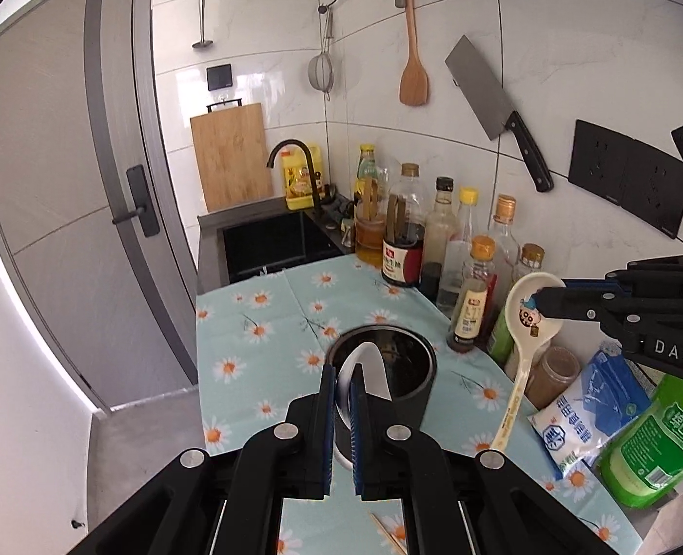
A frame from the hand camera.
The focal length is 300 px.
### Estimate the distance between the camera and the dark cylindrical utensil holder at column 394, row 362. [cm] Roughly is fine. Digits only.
33

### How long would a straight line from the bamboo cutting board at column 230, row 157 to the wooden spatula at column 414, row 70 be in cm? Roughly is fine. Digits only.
70

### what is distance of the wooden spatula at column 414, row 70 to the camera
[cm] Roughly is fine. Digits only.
51

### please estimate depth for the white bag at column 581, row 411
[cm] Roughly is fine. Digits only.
27

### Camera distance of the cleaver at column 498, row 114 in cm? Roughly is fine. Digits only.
37

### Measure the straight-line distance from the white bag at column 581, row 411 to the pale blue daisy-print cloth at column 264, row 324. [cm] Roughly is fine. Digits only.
56

